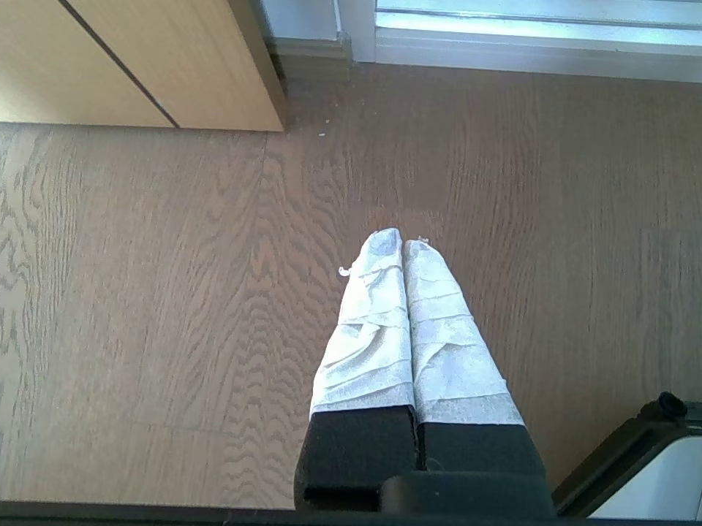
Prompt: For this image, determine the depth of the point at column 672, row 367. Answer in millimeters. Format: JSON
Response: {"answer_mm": 615}

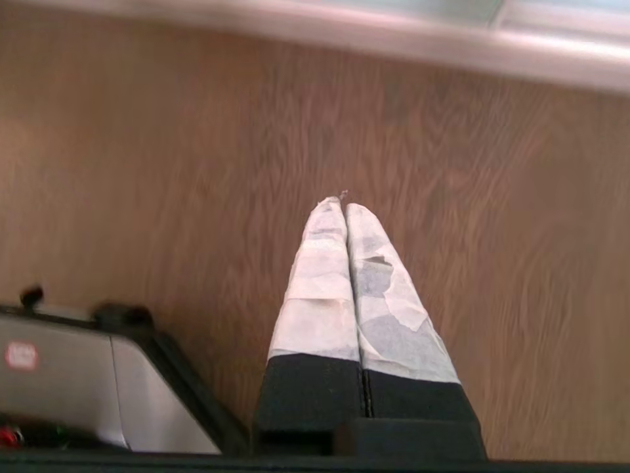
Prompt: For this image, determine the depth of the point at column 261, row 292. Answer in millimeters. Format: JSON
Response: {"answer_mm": 671}

